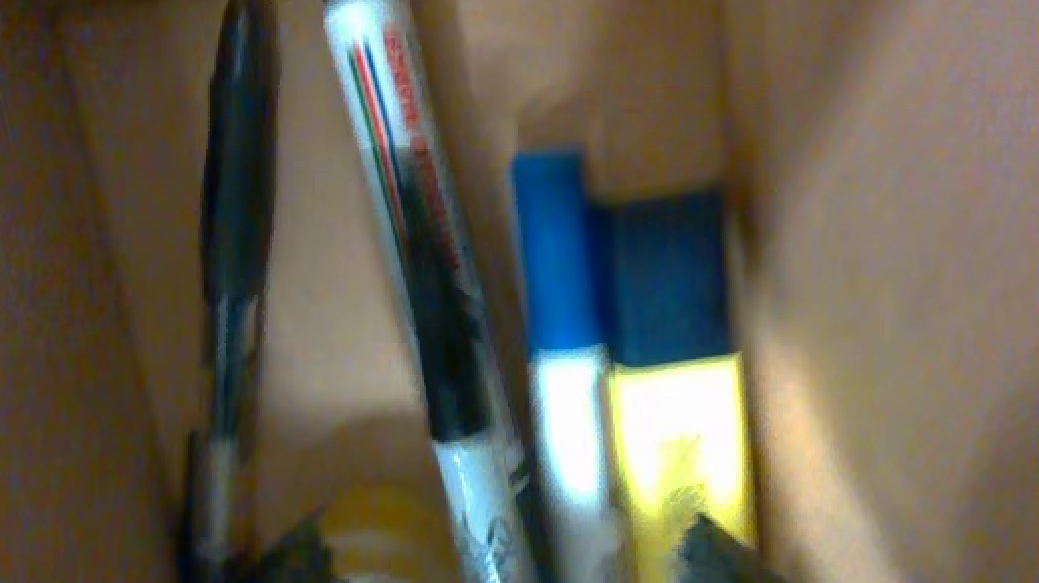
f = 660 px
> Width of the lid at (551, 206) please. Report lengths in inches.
around 0.5 in
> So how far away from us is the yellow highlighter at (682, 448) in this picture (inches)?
around 5.1 in
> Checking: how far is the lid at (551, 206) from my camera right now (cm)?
around 12.5 cm
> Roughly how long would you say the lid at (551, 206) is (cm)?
around 3.7 cm
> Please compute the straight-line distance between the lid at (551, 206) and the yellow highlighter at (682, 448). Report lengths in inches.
around 2.1 in
